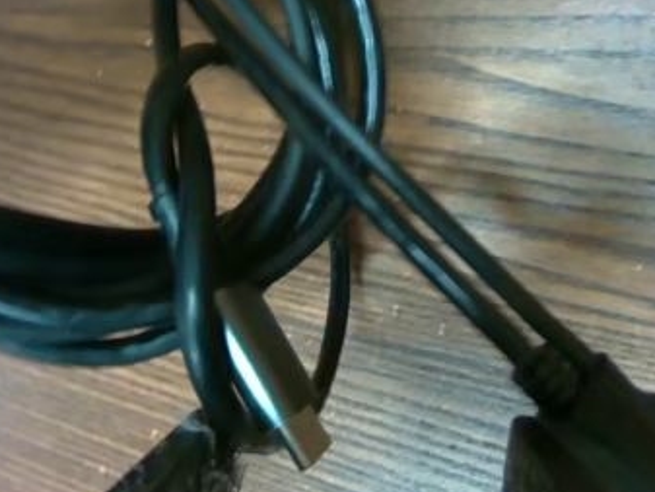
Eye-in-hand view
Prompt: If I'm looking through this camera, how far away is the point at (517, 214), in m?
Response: 0.148 m

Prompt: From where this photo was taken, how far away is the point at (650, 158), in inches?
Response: 5.3 in

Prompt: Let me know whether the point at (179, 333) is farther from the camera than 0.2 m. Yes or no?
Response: no

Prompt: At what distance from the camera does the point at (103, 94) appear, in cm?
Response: 19.2 cm

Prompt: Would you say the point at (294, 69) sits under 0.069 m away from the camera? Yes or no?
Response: no

